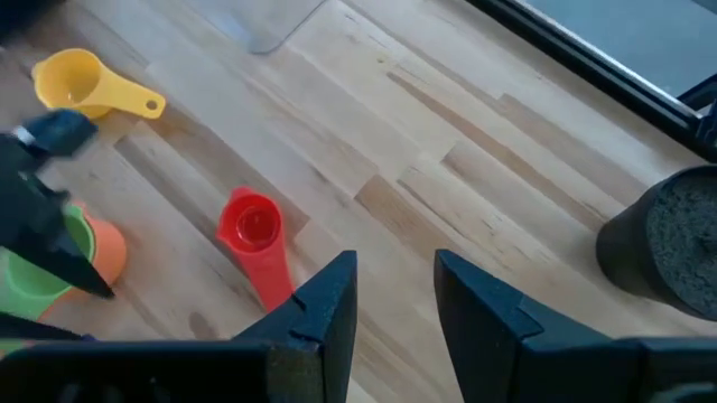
Q1. what's the side-to-side gap from the fingers to the red cup
Tell me briefly.
A1. Measured left/right from the fingertips, the red cup sits 13.1 cm left.

Q2. I'd like the distance from the camera to the red cup. Tell me briefly.
A2. Seen from the camera, the red cup lies at a depth of 37.5 cm.

